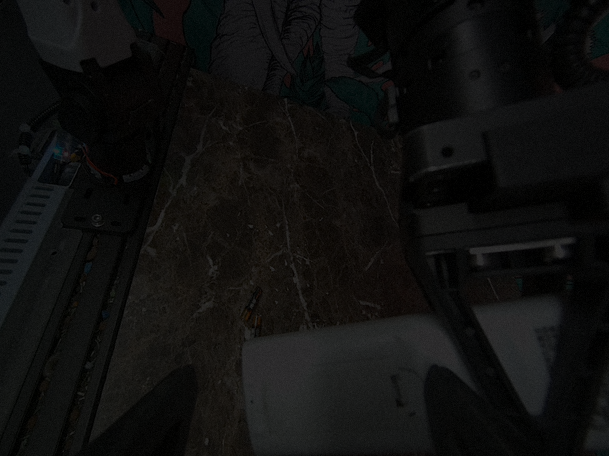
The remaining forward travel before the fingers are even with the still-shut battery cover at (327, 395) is 0.2 inches.
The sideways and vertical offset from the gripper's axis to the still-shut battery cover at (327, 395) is 0.4 inches to the right and 0.6 inches down.
